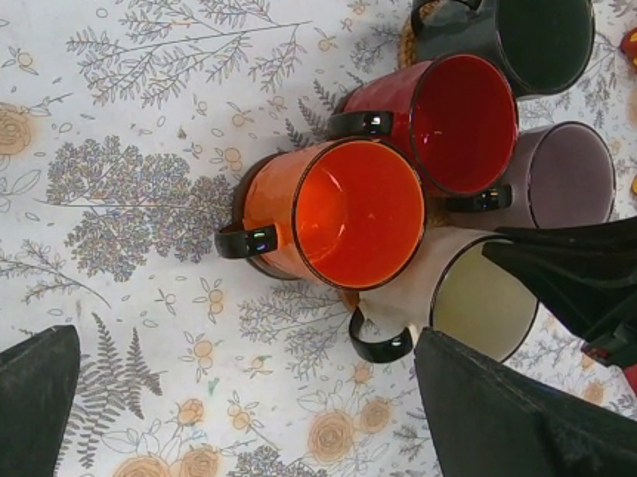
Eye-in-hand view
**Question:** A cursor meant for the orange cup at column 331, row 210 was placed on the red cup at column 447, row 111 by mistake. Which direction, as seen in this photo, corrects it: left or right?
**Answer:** Left.

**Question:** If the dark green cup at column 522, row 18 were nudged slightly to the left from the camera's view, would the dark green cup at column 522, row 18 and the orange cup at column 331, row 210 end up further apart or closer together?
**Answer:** Closer together.

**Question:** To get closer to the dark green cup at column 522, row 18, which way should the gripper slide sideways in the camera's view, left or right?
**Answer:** Right.

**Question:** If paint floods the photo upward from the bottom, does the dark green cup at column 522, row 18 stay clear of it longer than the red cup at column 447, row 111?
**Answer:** Yes.

